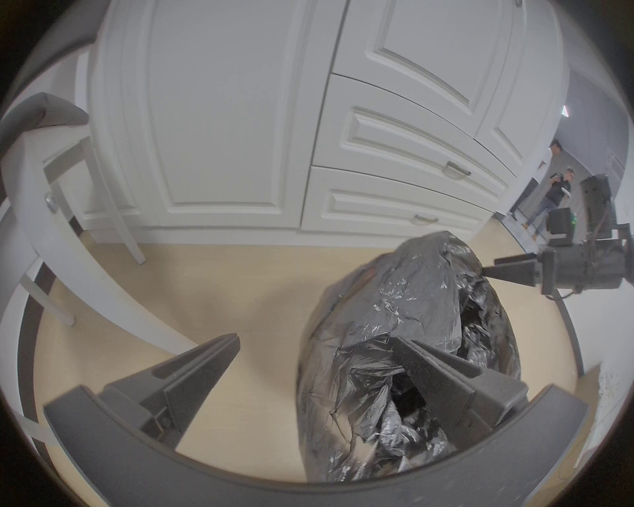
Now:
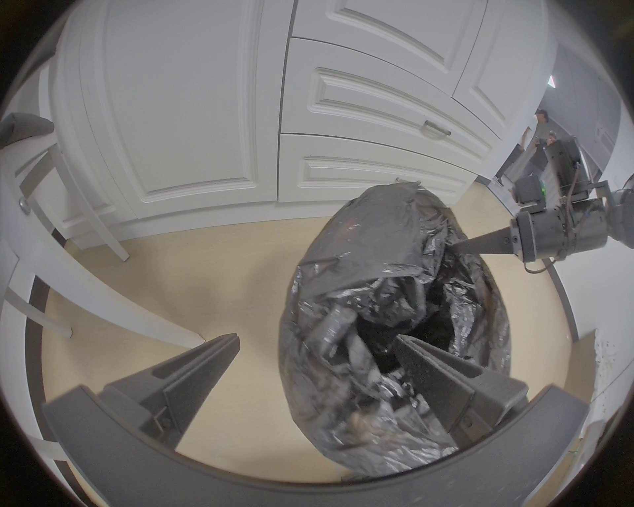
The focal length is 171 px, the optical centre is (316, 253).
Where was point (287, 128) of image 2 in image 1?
[319, 161]
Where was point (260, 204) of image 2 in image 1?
[283, 229]
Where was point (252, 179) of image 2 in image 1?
[278, 204]
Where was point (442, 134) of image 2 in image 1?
[462, 174]
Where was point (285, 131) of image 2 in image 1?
[316, 164]
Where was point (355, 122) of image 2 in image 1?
[382, 161]
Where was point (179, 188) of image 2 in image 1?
[206, 203]
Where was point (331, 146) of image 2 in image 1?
[357, 181]
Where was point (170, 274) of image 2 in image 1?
[185, 285]
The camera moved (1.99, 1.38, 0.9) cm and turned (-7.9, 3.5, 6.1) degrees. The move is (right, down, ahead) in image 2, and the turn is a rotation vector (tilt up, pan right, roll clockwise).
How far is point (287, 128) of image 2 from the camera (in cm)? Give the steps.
Same point in image 1: (319, 161)
Lens distortion: too large to triangulate
Depth by eye ≈ 29.0 cm
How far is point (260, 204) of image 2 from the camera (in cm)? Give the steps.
Same point in image 1: (283, 229)
Lens distortion: small
Without the rotation = (283, 229) rotated by (7.9, -3.5, -6.1) degrees = (267, 208)
Shift in x = 267 - 260 = 7 px, too small to triangulate
Depth by eye ≈ 44.3 cm
